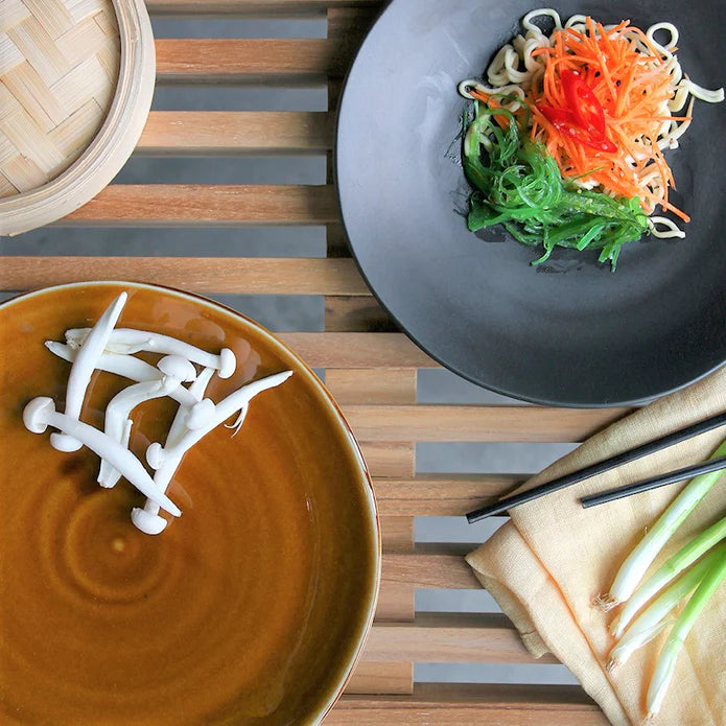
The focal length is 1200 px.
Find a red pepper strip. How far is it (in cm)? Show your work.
Pixel: (575, 130)
Edge pixels: (538, 106), (613, 153)
Apparent span = √((613 - 538)² + (153 - 106)²) = 89 px
Actual span ≈ 4.5 cm
Depth = focal length × actual span / apparent span = 1200 × 4.5 / 89 = 60.7 cm
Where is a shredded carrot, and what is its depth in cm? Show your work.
Pixel: (621, 103)
Edge pixels: (587, 18), (648, 210)
Apparent span = √((648 - 587)² + (210 - 18)²) = 201 px
Actual span ≈ 10.3 cm
Depth = focal length × actual span / apparent span = 1200 × 10.3 / 201 = 61.5 cm
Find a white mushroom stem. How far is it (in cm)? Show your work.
Pixel: (158, 345)
Edge pixels: (66, 332), (235, 361)
Apparent span = √((235 - 66)² + (361 - 332)²) = 171 px
Actual span ≈ 8.6 cm
Depth = focal length × actual span / apparent span = 1200 × 8.6 / 171 = 60.4 cm
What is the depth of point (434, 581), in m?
0.663
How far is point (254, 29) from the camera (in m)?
0.775
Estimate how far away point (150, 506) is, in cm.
60.8
